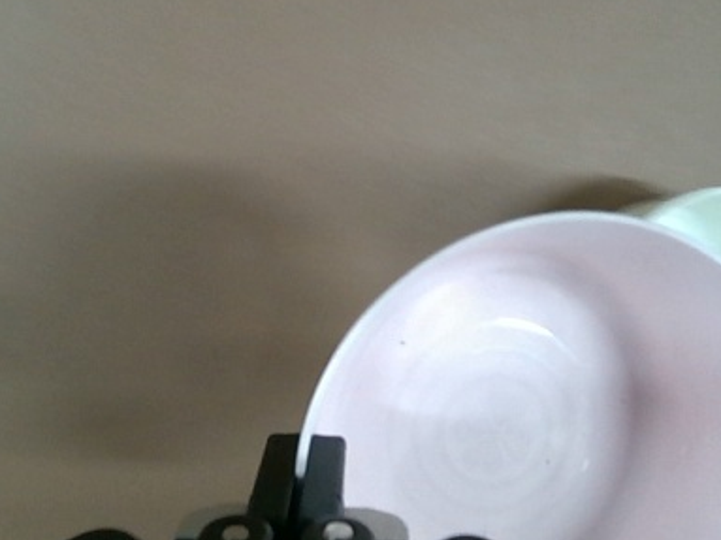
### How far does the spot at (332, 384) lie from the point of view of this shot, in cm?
16.9 cm.

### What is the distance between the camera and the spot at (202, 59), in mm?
267 mm.

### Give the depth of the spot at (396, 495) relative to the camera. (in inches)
7.7 in.

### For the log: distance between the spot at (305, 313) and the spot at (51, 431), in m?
0.107 m.

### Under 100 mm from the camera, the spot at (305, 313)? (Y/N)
N.

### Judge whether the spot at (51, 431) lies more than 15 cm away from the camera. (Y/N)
Y.

